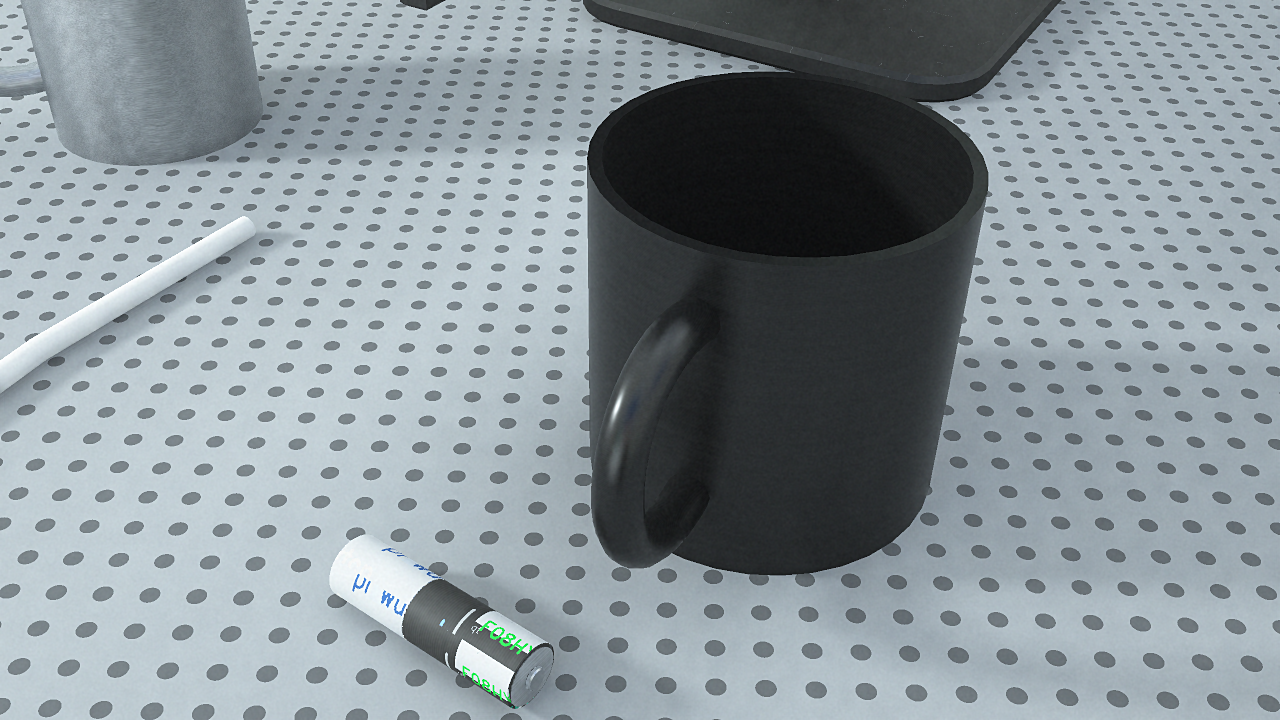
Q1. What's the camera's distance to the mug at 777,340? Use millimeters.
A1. 255

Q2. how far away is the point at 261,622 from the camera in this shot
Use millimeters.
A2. 281

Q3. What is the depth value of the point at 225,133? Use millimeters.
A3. 444

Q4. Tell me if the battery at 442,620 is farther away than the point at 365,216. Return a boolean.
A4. false

